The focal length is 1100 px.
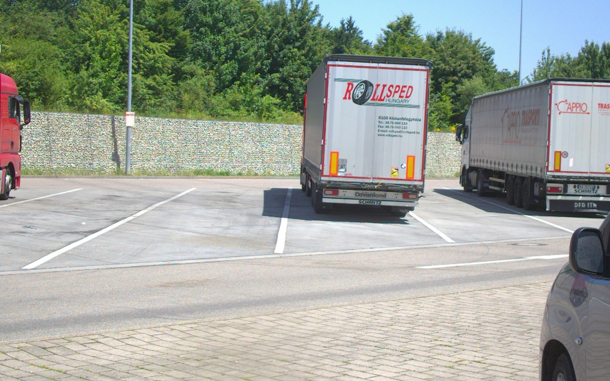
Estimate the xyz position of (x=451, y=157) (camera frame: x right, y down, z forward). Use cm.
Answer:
(858, -195, 6470)

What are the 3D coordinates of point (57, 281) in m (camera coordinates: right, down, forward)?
(-3.15, 1.15, 14.02)

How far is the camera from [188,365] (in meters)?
7.59

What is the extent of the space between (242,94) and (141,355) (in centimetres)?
4877

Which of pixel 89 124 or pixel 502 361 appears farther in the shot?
pixel 89 124

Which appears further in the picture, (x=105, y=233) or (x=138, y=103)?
(x=138, y=103)

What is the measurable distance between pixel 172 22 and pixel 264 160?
8370 mm

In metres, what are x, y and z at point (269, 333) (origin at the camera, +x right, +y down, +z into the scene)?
(-0.29, 1.17, 9.03)

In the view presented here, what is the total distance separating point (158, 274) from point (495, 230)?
12.7 metres

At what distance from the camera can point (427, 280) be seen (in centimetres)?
1439

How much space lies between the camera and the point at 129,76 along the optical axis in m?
51.6

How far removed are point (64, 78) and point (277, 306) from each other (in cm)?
3901

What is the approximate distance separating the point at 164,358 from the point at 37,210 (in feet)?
61.8

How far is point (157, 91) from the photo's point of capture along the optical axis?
171 feet

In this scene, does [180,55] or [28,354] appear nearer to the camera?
[28,354]

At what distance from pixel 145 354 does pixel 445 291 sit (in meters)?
5.88

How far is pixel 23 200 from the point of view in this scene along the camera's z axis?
29091mm

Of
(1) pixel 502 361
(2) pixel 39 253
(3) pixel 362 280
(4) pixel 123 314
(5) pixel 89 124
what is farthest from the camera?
(5) pixel 89 124

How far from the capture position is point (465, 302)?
1126 centimetres

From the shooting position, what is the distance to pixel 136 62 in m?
52.6

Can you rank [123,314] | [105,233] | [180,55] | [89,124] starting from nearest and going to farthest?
[123,314] → [105,233] → [89,124] → [180,55]

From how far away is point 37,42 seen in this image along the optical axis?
161ft

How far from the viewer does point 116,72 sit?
50.9 m
